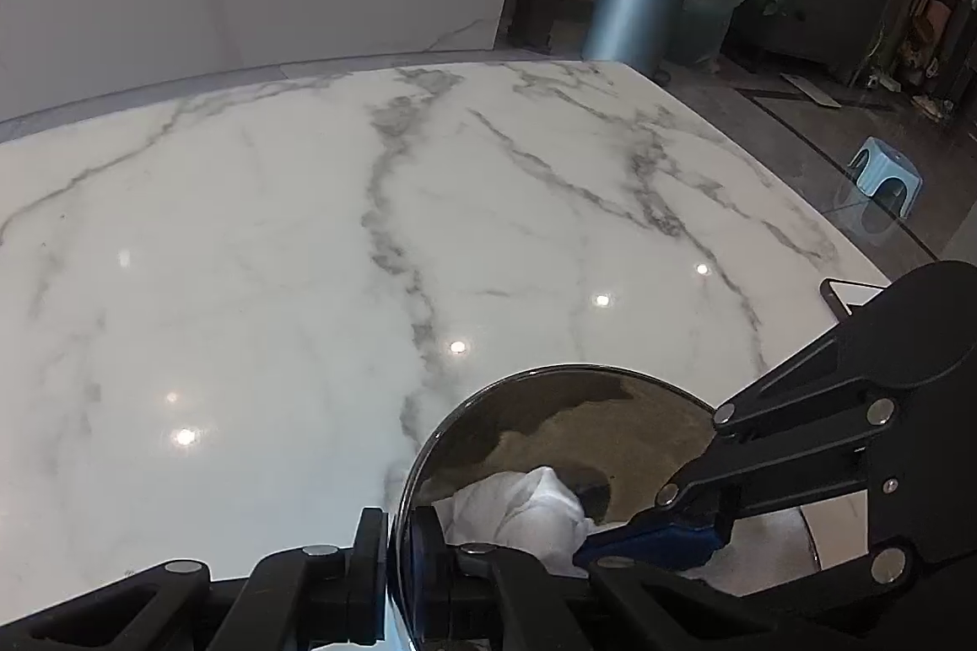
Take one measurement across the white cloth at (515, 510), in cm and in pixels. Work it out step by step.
Actual span ~ 4.1 cm
Endpoints: (455, 492), (590, 532)
Span in the image = sqrt((590 - 455)**2 + (532 - 492)**2) = 141 px
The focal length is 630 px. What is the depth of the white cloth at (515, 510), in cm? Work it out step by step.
Depth = focal length * actual span / span in the image = 630 * 4.1 / 141 = 18.3 cm
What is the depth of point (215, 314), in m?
0.274
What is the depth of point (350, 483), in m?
0.231
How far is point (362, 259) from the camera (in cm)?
31.1
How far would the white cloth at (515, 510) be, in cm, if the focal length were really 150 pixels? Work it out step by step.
Depth = focal length * actual span / span in the image = 150 * 4.1 / 141 = 4.4 cm
